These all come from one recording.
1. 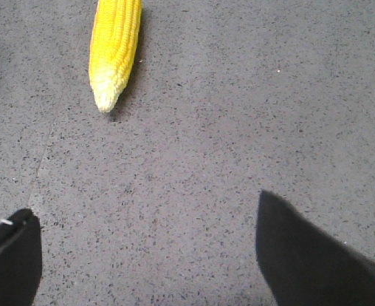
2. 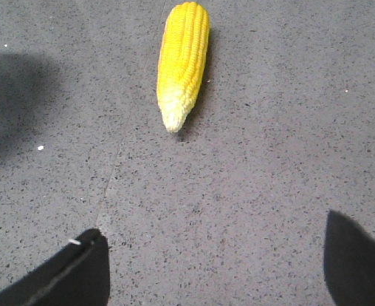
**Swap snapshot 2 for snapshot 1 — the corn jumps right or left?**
Left

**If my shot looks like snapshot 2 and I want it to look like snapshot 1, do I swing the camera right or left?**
Right

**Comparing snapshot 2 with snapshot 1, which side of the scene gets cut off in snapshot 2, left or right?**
Right

